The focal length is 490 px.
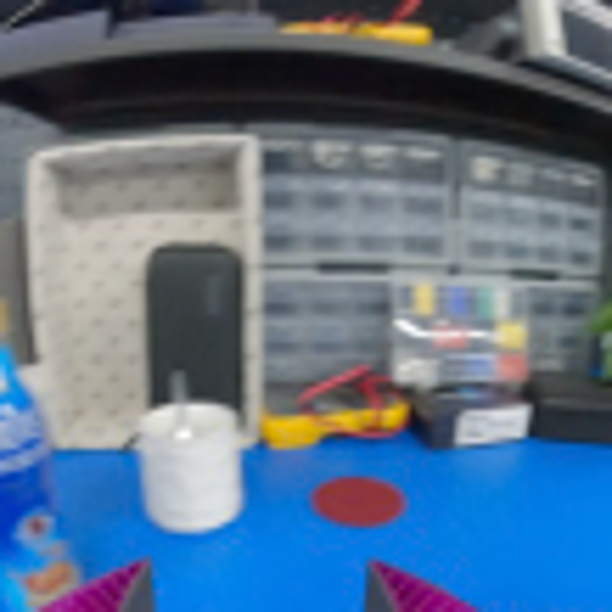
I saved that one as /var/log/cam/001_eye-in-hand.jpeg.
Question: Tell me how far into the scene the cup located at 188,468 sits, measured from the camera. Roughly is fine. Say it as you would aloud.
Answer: thirty-six centimetres

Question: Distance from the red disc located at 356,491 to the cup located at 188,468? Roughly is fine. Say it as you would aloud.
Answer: eighteen centimetres

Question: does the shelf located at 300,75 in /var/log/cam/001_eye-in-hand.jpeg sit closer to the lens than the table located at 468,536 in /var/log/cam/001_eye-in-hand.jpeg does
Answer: no

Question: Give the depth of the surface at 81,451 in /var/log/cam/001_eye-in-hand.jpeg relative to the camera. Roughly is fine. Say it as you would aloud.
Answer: fifty-two centimetres

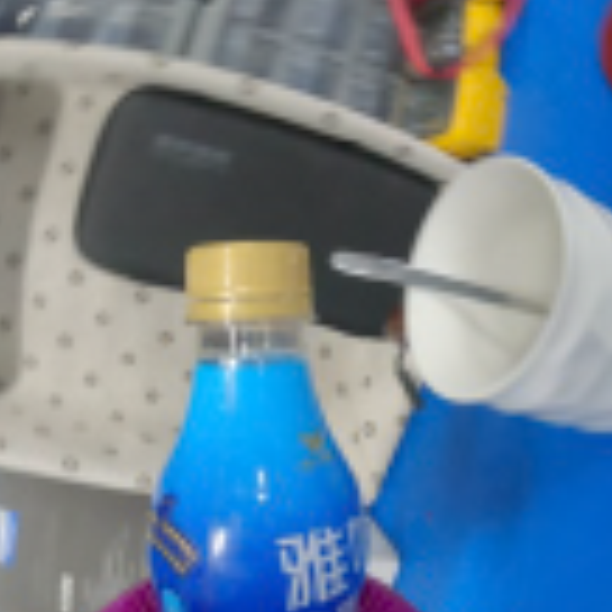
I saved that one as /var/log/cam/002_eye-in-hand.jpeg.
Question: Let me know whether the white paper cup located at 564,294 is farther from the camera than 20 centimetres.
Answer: no

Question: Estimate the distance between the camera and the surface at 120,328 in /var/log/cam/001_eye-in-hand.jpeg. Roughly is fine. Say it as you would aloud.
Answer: fifty-nine centimetres

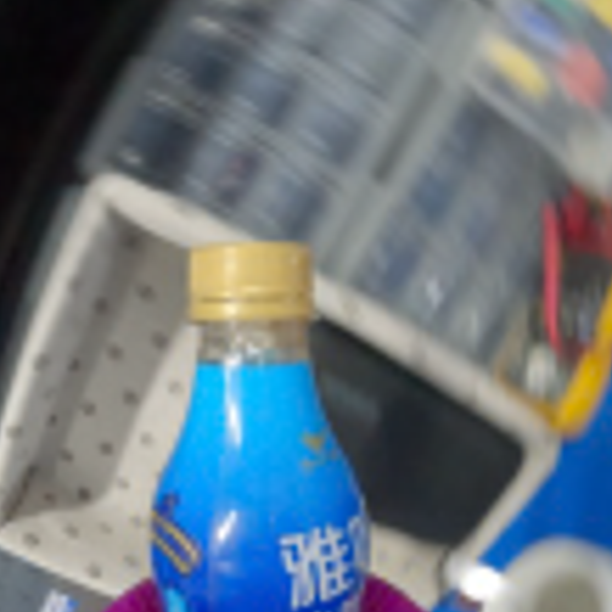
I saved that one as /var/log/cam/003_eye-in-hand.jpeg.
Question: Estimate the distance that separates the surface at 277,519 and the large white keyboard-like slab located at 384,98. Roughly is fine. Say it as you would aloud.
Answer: thirty-two centimetres

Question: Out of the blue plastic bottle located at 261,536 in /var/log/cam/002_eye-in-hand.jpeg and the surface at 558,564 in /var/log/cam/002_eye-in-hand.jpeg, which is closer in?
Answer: the blue plastic bottle located at 261,536 in /var/log/cam/002_eye-in-hand.jpeg

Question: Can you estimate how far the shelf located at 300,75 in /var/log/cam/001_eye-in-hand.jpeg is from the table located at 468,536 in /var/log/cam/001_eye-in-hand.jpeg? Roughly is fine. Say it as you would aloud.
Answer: fifty-four centimetres

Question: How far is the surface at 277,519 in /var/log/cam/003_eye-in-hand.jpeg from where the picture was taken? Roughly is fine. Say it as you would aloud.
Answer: nine centimetres

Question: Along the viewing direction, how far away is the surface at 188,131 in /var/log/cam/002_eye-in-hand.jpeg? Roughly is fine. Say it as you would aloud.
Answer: twenty-four centimetres

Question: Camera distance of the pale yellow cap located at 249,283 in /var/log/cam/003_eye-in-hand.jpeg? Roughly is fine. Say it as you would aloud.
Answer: ten centimetres

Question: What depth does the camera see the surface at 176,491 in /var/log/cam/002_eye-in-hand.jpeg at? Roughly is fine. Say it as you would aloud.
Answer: nine centimetres

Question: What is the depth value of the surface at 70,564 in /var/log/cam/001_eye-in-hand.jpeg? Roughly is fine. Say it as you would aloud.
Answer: twenty-seven centimetres

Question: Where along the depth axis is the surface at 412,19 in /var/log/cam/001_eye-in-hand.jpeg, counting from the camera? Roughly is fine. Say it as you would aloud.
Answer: seventy-one centimetres

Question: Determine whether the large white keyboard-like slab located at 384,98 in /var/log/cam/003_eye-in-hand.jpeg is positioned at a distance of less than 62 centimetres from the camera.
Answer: yes

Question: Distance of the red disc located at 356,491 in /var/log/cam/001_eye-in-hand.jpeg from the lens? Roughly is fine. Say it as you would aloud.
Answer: forty-six centimetres

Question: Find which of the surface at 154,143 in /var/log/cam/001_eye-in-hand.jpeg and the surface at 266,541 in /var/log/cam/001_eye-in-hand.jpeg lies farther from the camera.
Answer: the surface at 154,143 in /var/log/cam/001_eye-in-hand.jpeg

